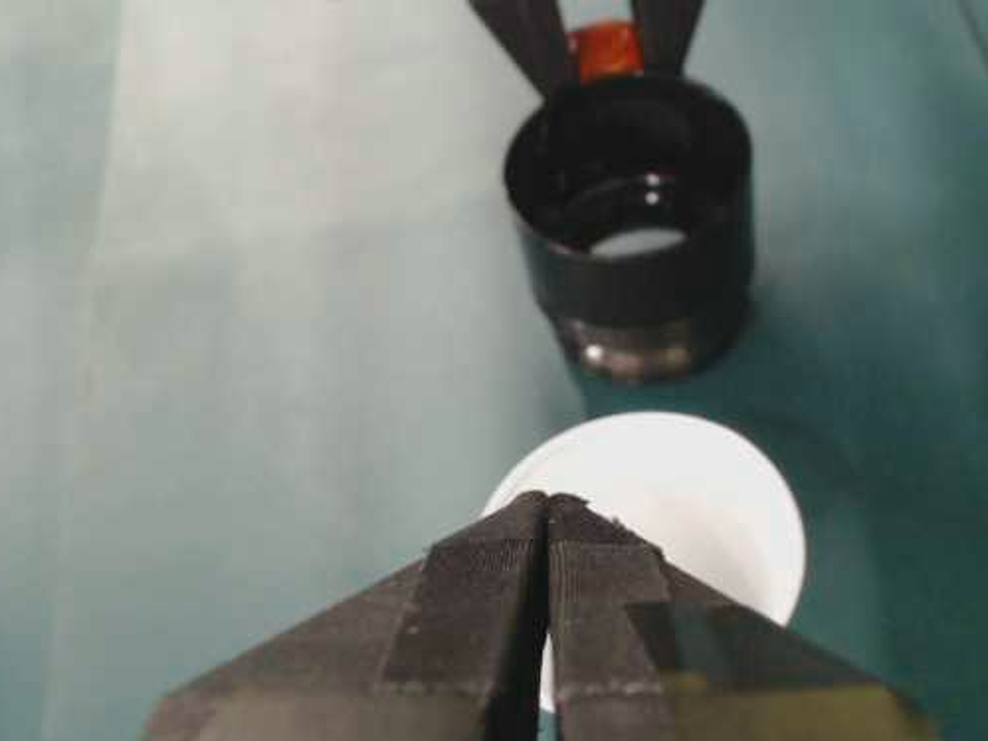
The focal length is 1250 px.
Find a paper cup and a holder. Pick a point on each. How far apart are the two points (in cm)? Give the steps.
Paper cup: pixel (709, 516), depth ≈ 34.9 cm
Holder: pixel (630, 226), depth ≈ 38.1 cm
Offset across the image ≈ 9.2 cm
Depth offset = 38.1 − 34.9 = 3.2 cm
Straight-line distance = √(offset across the image² + depth offset²) = √(9.2² + 3.2²) = 9.7 cm
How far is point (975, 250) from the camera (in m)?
0.395
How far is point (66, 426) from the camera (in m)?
0.420
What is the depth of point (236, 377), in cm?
41.9
